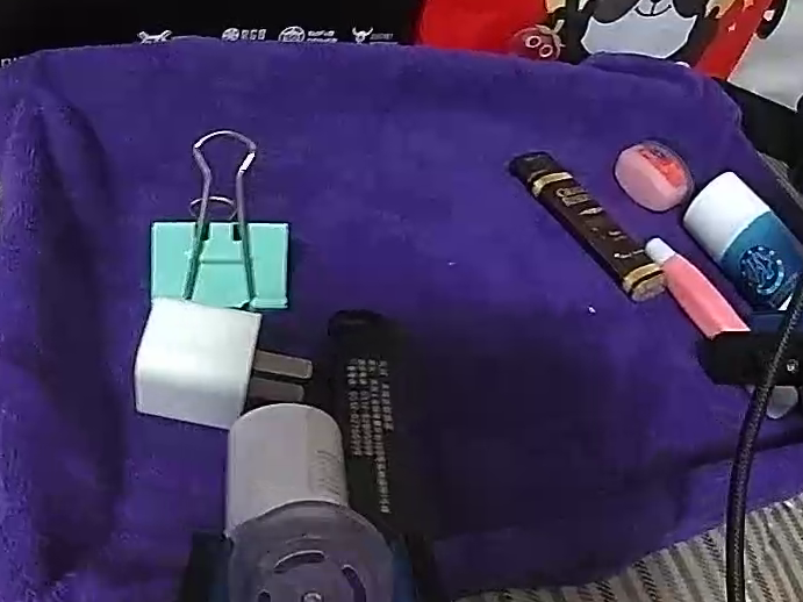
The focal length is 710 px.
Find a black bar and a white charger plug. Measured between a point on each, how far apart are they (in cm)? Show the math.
Black bar: at (368, 403), depth ≈ 19.3 cm
White charger plug: at (196, 363), depth ≈ 17.5 cm
Offset in the image plane ≈ 4.5 cm
Depth offset = 19.3 − 17.5 = 1.8 cm
Total distance = √(offset in the image plane² + depth offset²) = √(4.5² + 1.8²) = 4.8 cm
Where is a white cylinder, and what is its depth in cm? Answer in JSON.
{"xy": [284, 456], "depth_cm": 15.4}
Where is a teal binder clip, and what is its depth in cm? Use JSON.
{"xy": [223, 258], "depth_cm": 21.3}
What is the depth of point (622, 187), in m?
0.299
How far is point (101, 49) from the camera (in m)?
0.238
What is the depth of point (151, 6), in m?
0.264
